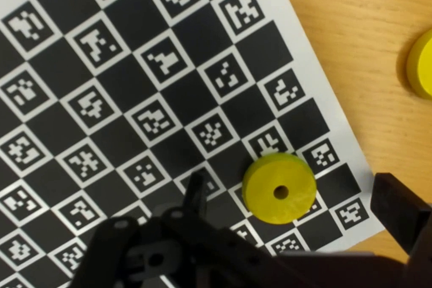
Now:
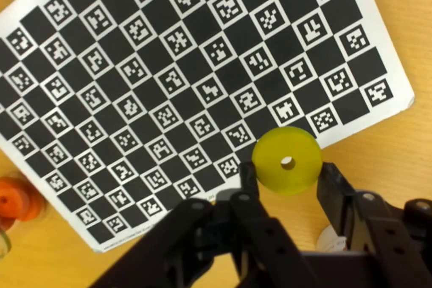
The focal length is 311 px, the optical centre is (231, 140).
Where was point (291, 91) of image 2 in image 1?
[246, 218]
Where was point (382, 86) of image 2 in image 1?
[356, 206]
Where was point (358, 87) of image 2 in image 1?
[328, 209]
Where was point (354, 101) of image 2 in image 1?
[323, 224]
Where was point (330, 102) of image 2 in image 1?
[295, 227]
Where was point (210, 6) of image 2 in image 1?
[129, 120]
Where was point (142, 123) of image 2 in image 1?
[38, 270]
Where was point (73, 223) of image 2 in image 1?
out of view
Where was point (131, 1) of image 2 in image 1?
[7, 115]
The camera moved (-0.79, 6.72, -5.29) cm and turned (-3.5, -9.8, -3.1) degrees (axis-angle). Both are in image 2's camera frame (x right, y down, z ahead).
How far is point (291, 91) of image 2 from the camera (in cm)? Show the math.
Same point in image 1: (246, 218)
Lens distortion: small
Corrected for the turn = (246, 218) rotated by (3.5, 9.8, 3.1) degrees = (296, 202)
Parallax in y = 202 - 91 = 111 px
Pixels from centre = 202 - 140 = 62 px
Depth = (focal length · move down - pixels from centre · move ahead) / parallax = (311 · 6.72 - 62 · (-5.29)) / 111 = (2089.92 - (-327.98)) / 111 = 2417.9 / 111 = 21.8 cm
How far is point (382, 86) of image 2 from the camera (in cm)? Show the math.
Same point in image 1: (356, 206)
Lens distortion: small
Corrected for the turn = (356, 206) rotated by (3.5, 9.8, 3.1) degrees = (417, 200)
Parallax in y = 200 - 86 = 114 px
Pixels from centre = 200 - 140 = 60 px
Depth = (focal length · move down - pixels from centre · move ahead) / parallax = (311 · 6.72 - 60 · (-5.29)) / 114 = (2089.92 - (-317.4)) / 114 = 2407.32 / 114 = 21.1 cm
